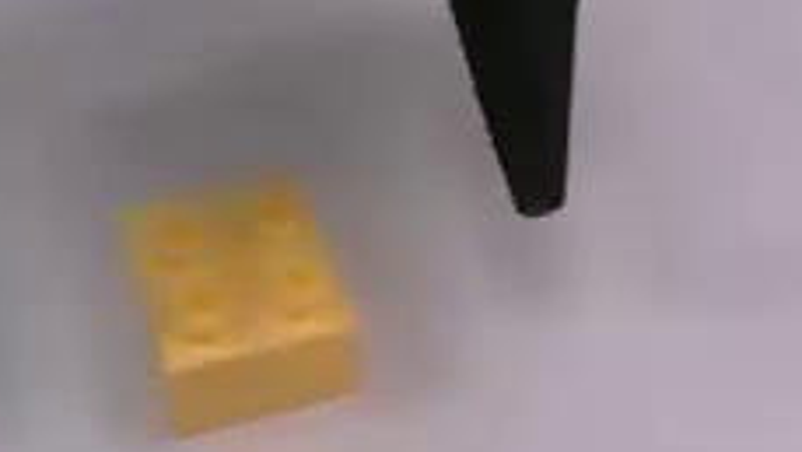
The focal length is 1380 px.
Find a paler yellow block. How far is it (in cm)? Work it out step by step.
Location: (236, 271)
Opposite edges: (217, 194), (274, 411)
Size in the image = √((274 − 217)² + (411 − 194)²) = 224 px
True size ≈ 4.1 cm
Distance = focal length × true size / size in the image = 1380 × 4.1 / 224 = 25.3 cm
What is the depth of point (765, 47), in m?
0.303
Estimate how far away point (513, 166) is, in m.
0.231
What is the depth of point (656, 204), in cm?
27.2
